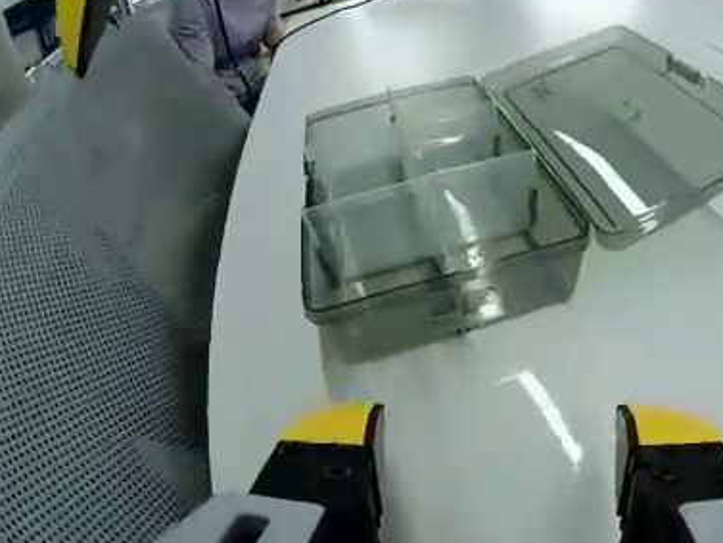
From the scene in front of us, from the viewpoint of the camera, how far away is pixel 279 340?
207 millimetres

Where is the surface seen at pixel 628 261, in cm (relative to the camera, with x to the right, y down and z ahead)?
(13.4, -0.2, 17.4)

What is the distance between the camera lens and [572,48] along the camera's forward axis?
22.2 cm

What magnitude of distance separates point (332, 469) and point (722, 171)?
0.187 meters

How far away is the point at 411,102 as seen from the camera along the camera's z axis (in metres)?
0.251

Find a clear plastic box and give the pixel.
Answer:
(438, 263)

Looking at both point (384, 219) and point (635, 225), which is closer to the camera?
point (635, 225)

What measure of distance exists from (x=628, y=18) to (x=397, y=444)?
61.0 centimetres

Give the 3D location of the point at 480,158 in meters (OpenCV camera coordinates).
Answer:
(0.070, -0.068, 0.228)

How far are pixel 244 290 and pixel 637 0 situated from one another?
74.2 centimetres

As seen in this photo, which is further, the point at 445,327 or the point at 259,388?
the point at 259,388

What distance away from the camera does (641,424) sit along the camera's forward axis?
74 mm

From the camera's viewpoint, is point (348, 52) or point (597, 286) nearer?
point (597, 286)

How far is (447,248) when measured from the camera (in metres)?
0.207

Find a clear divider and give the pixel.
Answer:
[428,183]

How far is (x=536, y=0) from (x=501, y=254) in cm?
55.4

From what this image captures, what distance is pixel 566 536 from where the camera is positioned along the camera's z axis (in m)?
0.112

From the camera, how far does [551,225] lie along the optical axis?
0.172 m

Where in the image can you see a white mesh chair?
(52,336)

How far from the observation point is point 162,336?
0.752 feet
